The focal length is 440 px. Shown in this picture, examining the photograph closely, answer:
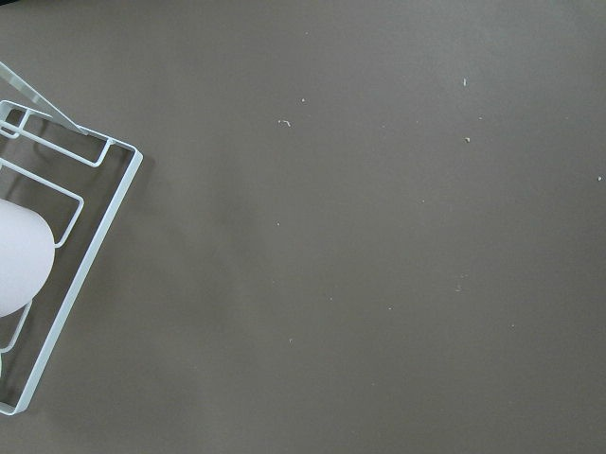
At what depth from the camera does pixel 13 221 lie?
26.2 centimetres

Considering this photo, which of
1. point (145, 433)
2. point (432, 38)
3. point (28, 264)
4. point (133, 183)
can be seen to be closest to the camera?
point (28, 264)

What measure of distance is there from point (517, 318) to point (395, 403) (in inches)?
4.78

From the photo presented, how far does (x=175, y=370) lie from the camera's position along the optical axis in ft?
1.15

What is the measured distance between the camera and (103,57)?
0.40m

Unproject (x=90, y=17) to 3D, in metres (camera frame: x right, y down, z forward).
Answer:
(-0.200, -0.200, 0.412)

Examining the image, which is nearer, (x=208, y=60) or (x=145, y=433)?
(x=145, y=433)

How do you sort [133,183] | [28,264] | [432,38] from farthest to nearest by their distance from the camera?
[432,38], [133,183], [28,264]

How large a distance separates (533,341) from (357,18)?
32.4 centimetres

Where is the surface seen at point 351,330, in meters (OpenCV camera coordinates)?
(0.039, 0.082, 0.356)

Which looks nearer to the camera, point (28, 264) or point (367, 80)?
point (28, 264)

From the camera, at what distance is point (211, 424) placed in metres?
0.34

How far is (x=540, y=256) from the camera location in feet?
1.21

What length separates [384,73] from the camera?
1.318 feet

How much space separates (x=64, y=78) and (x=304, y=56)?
0.22 m

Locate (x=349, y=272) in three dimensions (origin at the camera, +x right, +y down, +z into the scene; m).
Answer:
(0.038, 0.036, 0.366)

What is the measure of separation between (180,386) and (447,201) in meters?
0.27

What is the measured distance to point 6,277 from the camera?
10.02 inches

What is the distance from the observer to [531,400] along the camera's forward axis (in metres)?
0.35

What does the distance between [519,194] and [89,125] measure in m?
0.38

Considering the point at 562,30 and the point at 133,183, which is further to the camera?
the point at 562,30

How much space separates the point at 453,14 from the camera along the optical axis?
414mm

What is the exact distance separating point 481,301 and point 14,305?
0.34 metres
